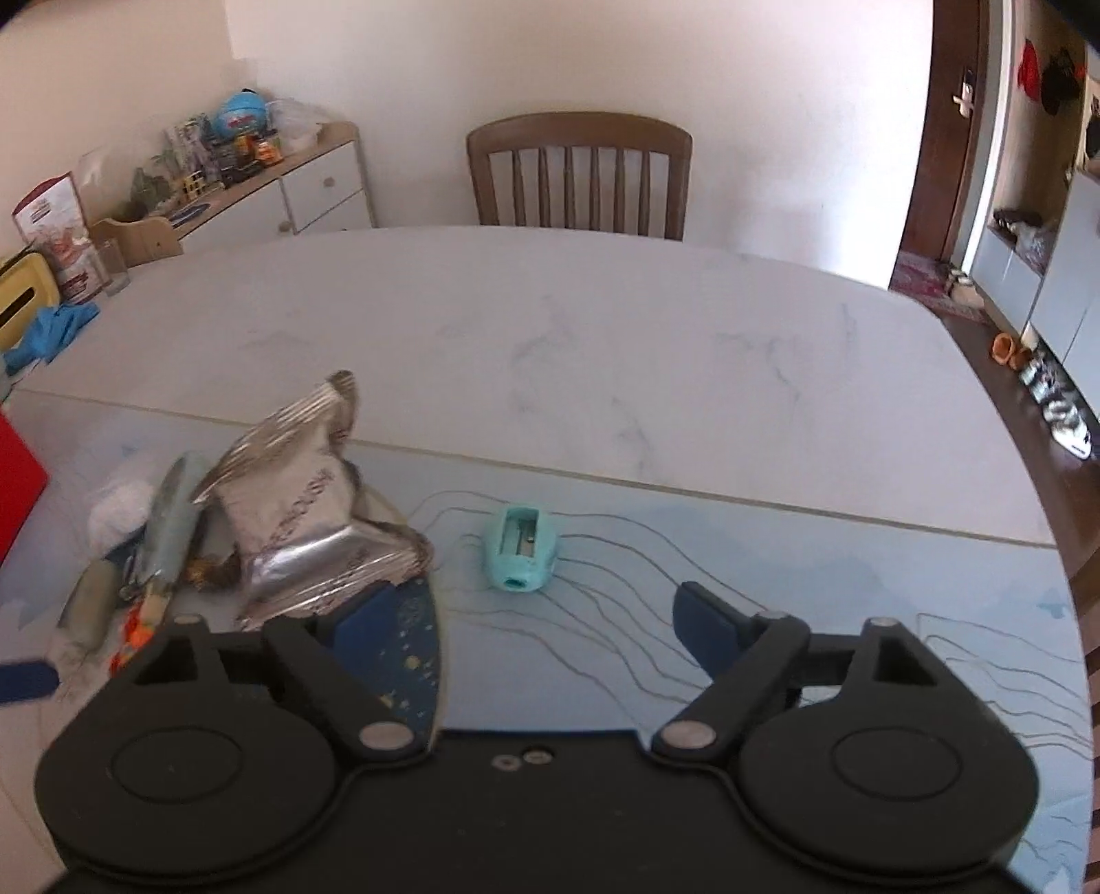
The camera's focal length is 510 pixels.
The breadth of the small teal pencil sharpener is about 28 millimetres.
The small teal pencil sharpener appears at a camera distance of 198 millimetres.
